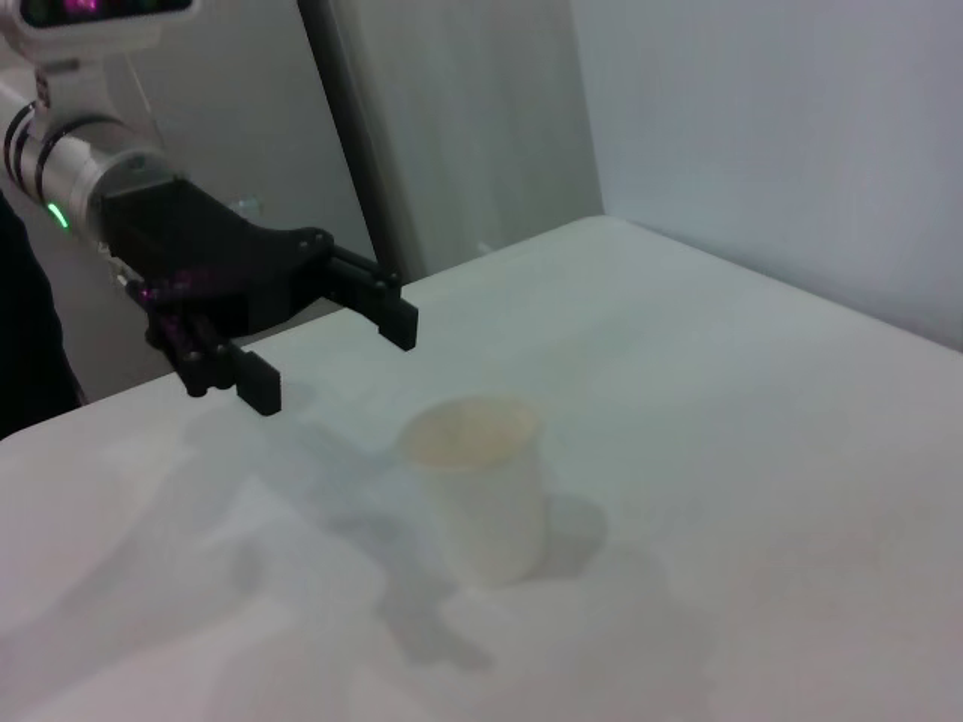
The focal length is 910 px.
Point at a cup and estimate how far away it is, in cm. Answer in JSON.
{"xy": [474, 482], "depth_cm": 44.0}
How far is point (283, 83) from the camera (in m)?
2.25
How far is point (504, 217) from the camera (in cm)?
171.3
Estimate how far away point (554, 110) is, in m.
1.39
